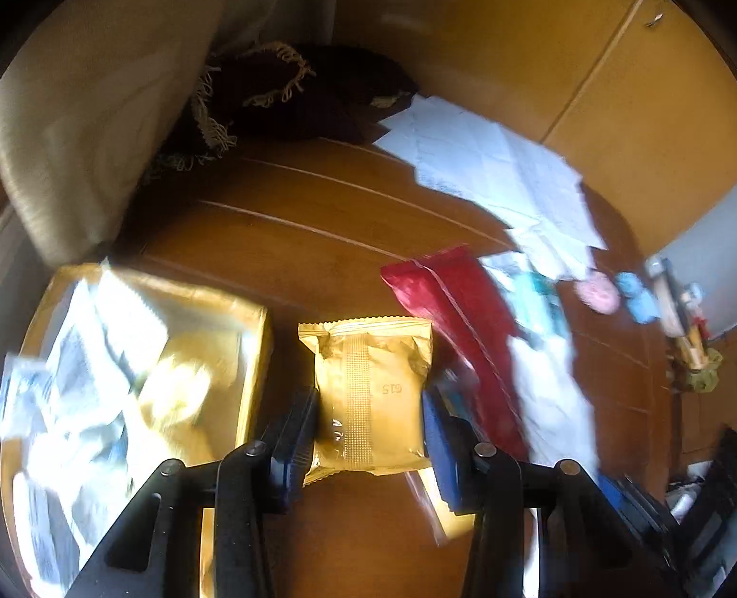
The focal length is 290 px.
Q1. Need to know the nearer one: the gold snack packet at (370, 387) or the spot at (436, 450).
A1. The spot at (436, 450).

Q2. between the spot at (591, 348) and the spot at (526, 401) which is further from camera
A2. The spot at (591, 348).

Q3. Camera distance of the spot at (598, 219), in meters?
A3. 0.366m.

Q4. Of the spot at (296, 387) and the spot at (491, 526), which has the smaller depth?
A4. The spot at (491, 526).

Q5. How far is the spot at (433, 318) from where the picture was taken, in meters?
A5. 0.181m.

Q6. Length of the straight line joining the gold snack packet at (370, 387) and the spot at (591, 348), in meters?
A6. 0.254m.

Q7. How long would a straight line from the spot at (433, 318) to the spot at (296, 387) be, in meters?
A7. 0.094m.

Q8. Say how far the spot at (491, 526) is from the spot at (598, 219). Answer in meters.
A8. 0.514m.

